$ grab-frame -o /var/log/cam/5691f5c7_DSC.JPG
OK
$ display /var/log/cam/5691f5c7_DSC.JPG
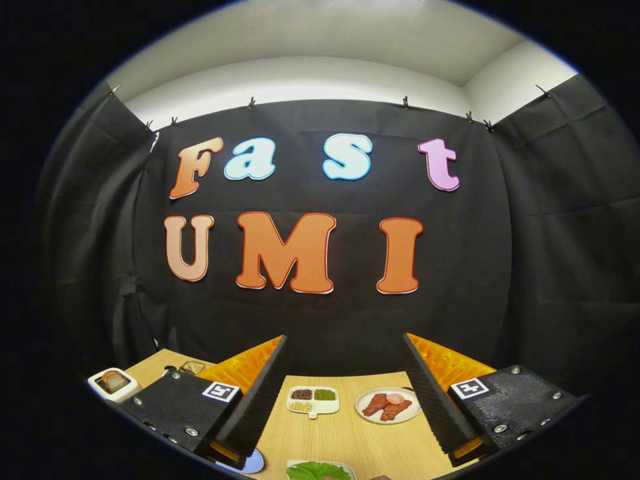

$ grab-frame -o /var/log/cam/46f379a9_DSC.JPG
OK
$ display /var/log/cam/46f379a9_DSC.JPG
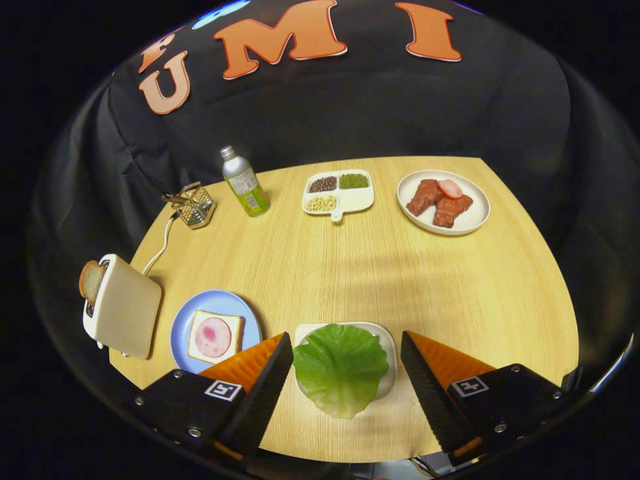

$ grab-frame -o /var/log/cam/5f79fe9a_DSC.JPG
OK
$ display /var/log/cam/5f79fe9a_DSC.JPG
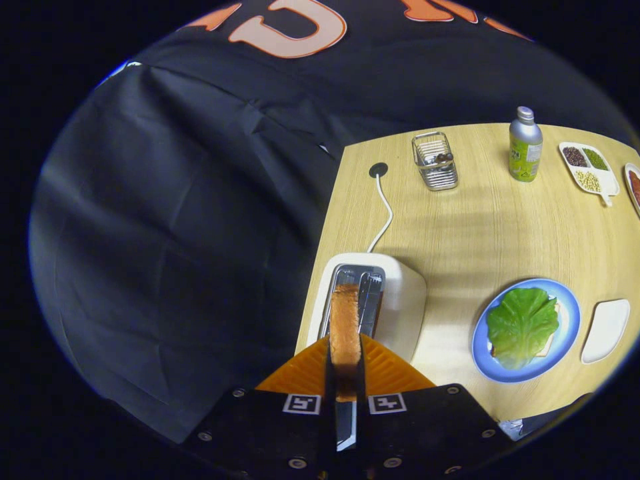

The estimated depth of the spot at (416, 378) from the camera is 8 centimeters.
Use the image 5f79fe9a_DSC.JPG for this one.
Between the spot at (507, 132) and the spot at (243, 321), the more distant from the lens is the spot at (243, 321).
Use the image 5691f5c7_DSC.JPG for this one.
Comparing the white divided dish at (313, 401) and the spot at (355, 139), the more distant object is the spot at (355, 139).
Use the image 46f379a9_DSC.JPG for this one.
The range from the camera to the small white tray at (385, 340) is 26 centimeters.
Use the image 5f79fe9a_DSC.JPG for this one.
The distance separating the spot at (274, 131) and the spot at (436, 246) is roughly 77 centimeters.
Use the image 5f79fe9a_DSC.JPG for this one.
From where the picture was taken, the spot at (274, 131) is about 77 centimeters away.
